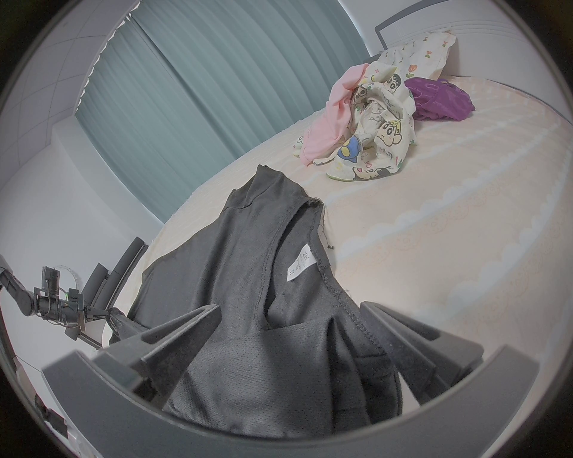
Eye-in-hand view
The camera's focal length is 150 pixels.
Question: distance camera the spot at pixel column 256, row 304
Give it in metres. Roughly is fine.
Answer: about 0.13 metres

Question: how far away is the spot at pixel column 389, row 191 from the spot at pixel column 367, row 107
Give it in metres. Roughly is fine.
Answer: about 0.18 metres

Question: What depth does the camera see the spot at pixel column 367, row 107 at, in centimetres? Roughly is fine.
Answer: about 20 centimetres

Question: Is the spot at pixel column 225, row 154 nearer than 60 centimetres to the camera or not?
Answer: no

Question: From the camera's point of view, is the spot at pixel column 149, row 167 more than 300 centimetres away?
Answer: no

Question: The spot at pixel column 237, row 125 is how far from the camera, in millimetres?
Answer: about 1282 millimetres

